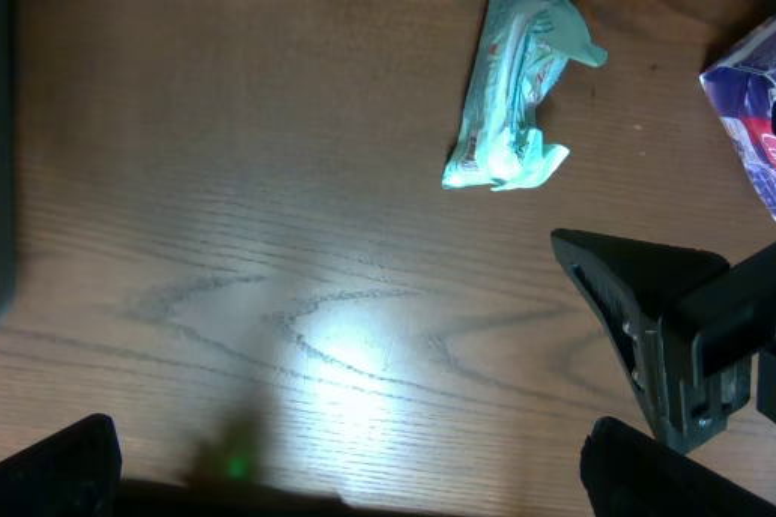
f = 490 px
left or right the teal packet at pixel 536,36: right
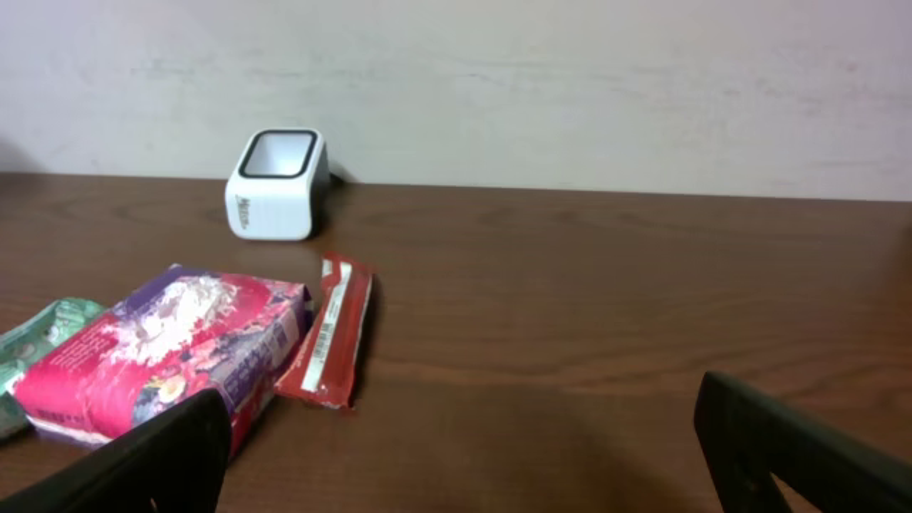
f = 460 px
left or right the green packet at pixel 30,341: left
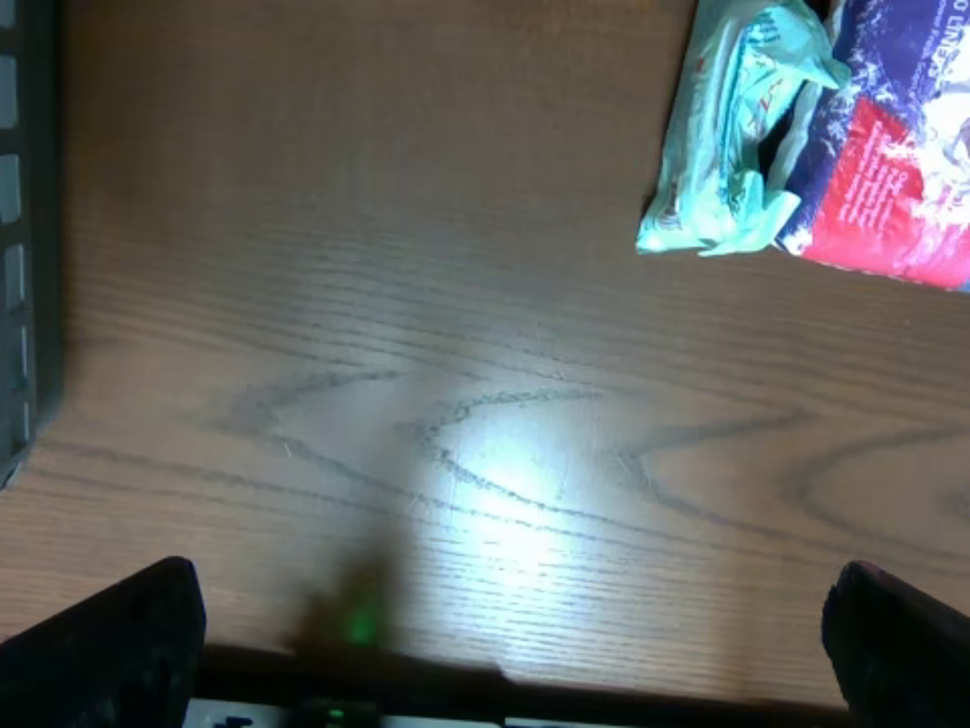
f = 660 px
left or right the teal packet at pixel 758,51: right
